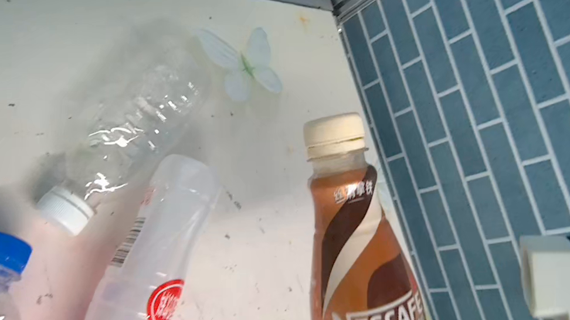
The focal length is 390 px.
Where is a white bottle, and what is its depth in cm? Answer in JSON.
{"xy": [137, 296], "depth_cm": 26.3}
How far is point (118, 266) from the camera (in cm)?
27.2
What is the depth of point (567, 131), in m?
0.506
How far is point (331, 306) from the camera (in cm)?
19.2
